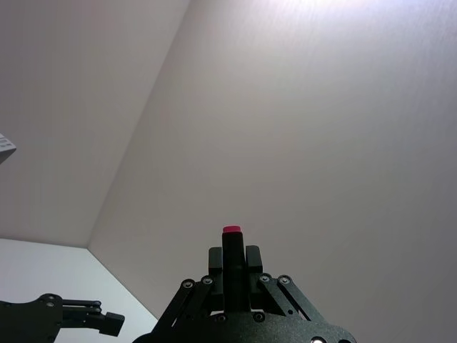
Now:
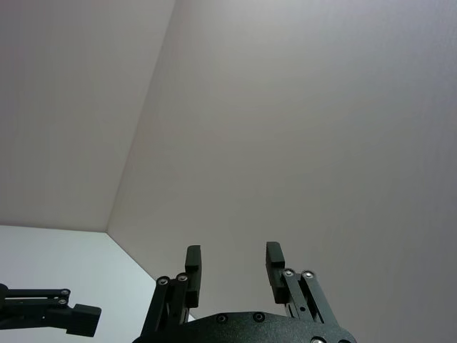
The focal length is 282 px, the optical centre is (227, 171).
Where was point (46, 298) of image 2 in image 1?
[85, 307]
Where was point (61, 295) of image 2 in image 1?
[94, 305]
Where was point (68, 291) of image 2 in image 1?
[100, 302]
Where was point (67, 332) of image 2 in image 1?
[99, 332]
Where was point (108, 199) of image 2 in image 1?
[92, 215]
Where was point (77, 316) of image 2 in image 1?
[108, 320]
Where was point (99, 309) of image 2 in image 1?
[123, 316]
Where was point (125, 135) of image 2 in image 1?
[115, 158]
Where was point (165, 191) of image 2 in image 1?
[150, 214]
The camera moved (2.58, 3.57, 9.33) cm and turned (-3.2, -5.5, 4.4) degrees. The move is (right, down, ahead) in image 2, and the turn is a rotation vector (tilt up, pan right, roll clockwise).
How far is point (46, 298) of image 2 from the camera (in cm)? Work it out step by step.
Same point in image 1: (85, 307)
Lens distortion: small
Corrected for the turn = (85, 307) rotated by (3.2, 5.5, -4.4) degrees = (130, 292)
Disparity in x = 130 - 46 = 84 px
Pixels from centre = 130 - 227 = -97 px
Depth = (focal length × move right - pixels from centre × move ahead) / disparity = (282 × 2.58 - (-97) × 9.33) / 84 = (727.56 - (-905.01)) / 84 = 1632.57 / 84 = 19.4 cm
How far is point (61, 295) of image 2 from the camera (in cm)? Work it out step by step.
Same point in image 1: (94, 305)
Lens distortion: small
Corrected for the turn = (94, 305) rotated by (3.2, 5.5, -4.4) degrees = (138, 290)
Disparity in x = 138 - 61 = 77 px
Pixels from centre = 138 - 227 = -89 px
Depth = (focal length × move right - pixels from centre × move ahead) / disparity = (282 × 2.58 - (-89) × 9.33) / 77 = (727.56 - (-830.37)) / 77 = 1557.93 / 77 = 20.2 cm
